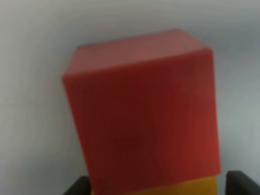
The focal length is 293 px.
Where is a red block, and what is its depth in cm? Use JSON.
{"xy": [143, 113], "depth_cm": 8.6}
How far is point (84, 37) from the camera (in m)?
0.107
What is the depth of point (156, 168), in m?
0.095
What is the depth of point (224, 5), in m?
0.110
